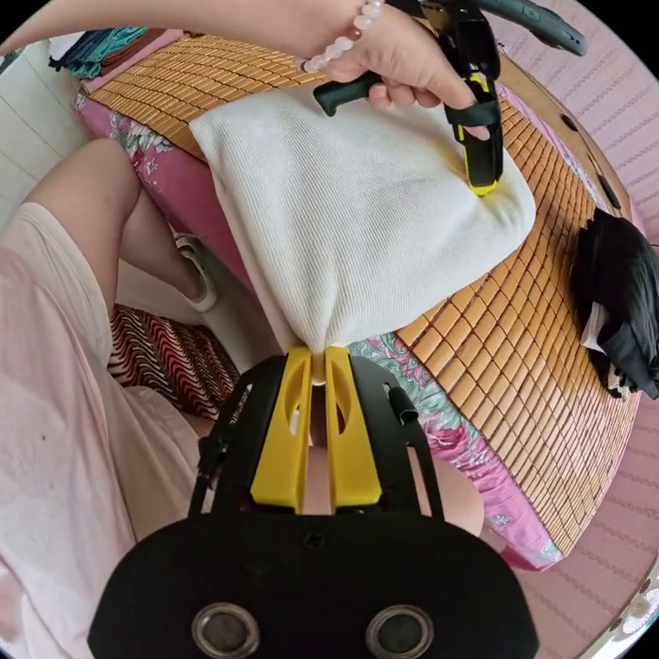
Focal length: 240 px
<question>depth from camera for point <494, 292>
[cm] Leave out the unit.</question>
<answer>28.6</answer>
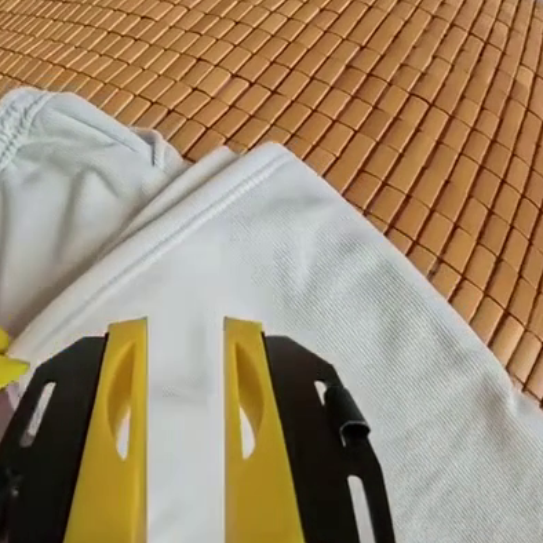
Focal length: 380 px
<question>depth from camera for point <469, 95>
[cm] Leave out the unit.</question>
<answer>38.6</answer>
